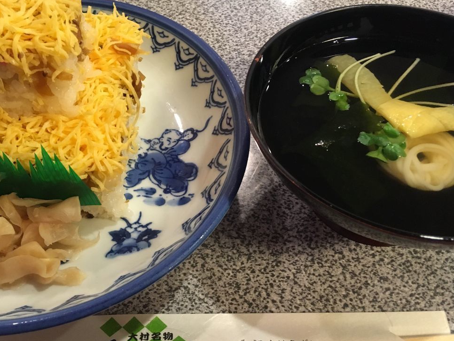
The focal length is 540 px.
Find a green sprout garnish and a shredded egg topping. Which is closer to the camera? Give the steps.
Green sprout garnish: pixel (323, 87), depth ≈ 22.5 cm
Shredded egg topping: pixel (5, 19), depth ≈ 19.8 cm
Comparison: 19.8 < 22.5
Closer to the camera: shredded egg topping
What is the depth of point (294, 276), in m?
0.212
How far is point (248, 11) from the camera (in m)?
0.330
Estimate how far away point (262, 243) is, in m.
0.221
